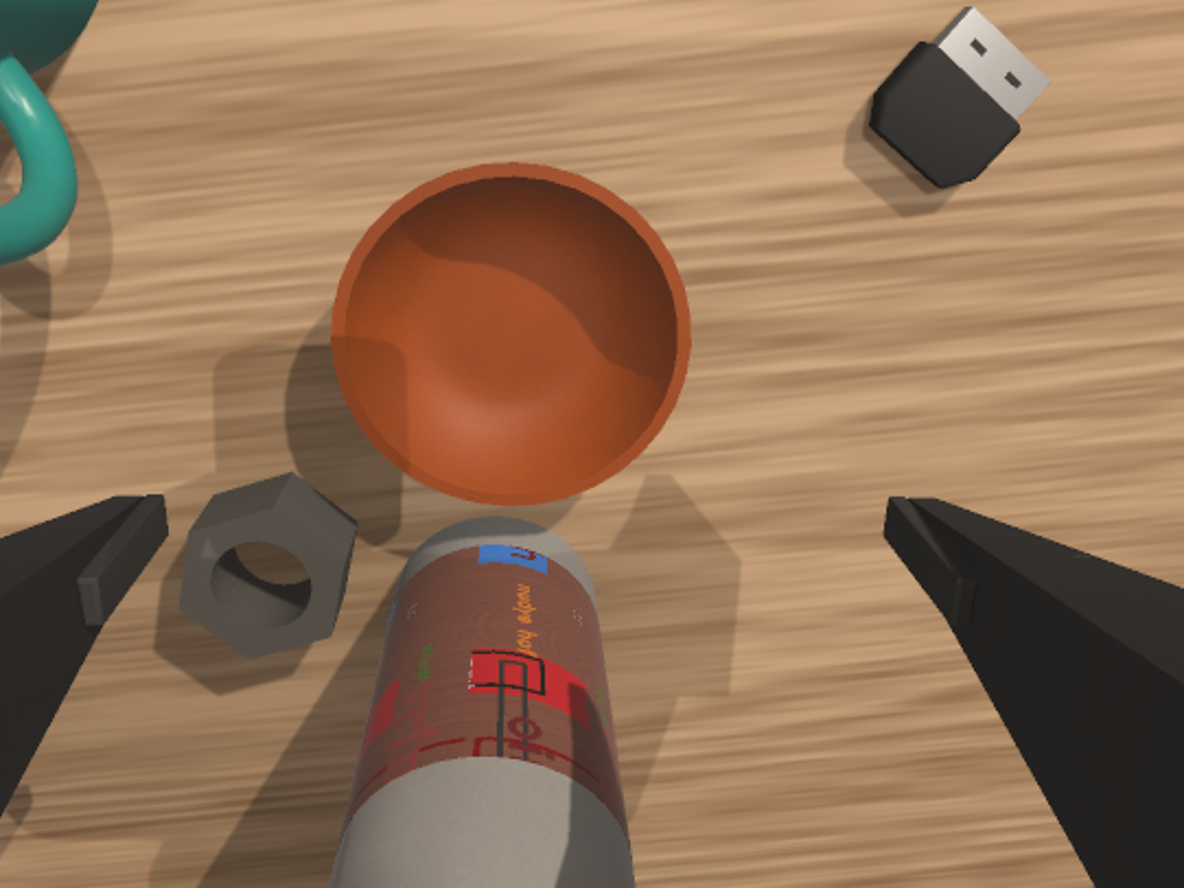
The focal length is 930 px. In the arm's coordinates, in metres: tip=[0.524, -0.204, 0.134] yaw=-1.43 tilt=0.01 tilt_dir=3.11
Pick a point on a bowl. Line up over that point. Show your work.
Bowl: at (511, 333)
Where the gripper would land: (523, 305)
Gap right in the image ≈ -0.003 m
Gap up in the image ≈ -0.007 m
Image right, in the arm's axes = (cos(yaw), sin(yaw)) = (cos(-1.43), sin(-1.43)) = (0.140, -0.990)
Image up, in the arm's axes = (-sin(yaw), cos(yaw)) = (0.990, 0.140)
Move = gap right * image right + gap up * image up = -0.003 * (0.140, -0.990) + (-0.007) * (0.990, 0.140) = (-0.007, 0.002) m
Target = tip + move = (0.524, -0.204) + (-0.007, 0.002) = (0.517, -0.202) m
Length of the move = sqrt((-0.007)^2 + 0.002^2) = 0.007 m
Lined up before the move (within 0.02 m)? 0.007 < 0.02, so yes
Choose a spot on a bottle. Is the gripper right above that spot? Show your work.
Bottle: at (489, 725)
Where the gripper would land: (523, 305)
Gap right in the image ≈ -0.006 m
Gap up in the image ≈ -0.060 m
Image right, in the arm's axes = (cos(yaw), sin(yaw)) = (cos(-1.43), sin(-1.43)) = (0.140, -0.990)
Image up, in the arm's axes = (-sin(yaw), cos(yaw)) = (0.990, 0.140)
Move = gap right * image right + gap up * image up = -0.006 * (0.140, -0.990) + (-0.060) * (0.990, 0.140) = (-0.060, -0.002) m
Target = tip + move = (0.524, -0.204) + (-0.060, -0.002) = (0.464, -0.206) m
Length of the move = sqrt((-0.060)^2 + (-0.002)^2) = 0.060 m
Lined up (within 0.02 m)? 0.060 >= 0.02, so no
